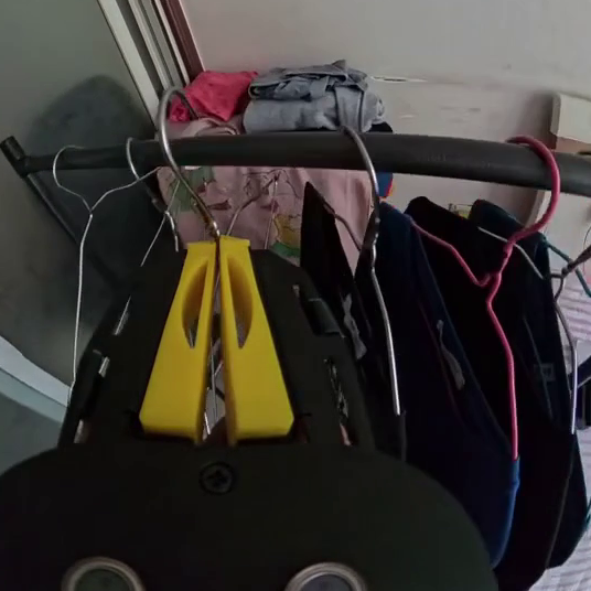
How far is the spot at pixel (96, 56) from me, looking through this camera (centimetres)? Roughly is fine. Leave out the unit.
54
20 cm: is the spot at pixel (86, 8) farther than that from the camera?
Yes
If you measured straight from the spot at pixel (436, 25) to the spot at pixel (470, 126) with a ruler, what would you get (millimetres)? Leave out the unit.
299
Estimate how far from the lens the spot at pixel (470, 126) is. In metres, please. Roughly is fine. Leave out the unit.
0.75
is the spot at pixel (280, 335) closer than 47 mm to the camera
No
